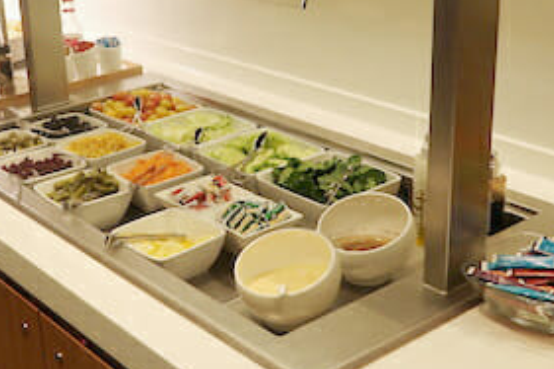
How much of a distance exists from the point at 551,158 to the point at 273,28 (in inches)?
26.2

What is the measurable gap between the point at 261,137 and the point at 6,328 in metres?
0.55

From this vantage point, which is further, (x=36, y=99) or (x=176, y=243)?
(x=36, y=99)

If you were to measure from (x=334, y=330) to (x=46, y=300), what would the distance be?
0.42m

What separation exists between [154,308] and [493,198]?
0.50 meters

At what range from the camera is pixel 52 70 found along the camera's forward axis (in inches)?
75.1

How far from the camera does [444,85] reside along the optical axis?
1079 millimetres

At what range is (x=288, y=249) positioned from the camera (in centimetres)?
127

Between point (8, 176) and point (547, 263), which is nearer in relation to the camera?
point (547, 263)

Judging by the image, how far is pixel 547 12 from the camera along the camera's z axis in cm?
144

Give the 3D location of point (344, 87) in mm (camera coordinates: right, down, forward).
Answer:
(127, -185, 1806)

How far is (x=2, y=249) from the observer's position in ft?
4.46

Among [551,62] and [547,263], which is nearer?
[547,263]

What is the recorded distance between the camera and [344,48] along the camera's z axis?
177 centimetres

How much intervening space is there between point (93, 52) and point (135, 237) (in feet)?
2.80

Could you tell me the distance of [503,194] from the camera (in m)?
1.35

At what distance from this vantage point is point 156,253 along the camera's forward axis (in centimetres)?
131

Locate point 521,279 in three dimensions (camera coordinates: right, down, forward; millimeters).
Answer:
(282, 109, 1112)

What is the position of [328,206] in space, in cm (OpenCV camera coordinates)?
(7, 3, 139)

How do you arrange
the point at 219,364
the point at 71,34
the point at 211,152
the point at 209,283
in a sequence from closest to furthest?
the point at 219,364
the point at 209,283
the point at 211,152
the point at 71,34

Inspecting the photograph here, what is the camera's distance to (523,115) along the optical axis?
1523 mm

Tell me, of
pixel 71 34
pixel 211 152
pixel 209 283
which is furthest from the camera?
pixel 71 34

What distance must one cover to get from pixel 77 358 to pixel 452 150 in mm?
561
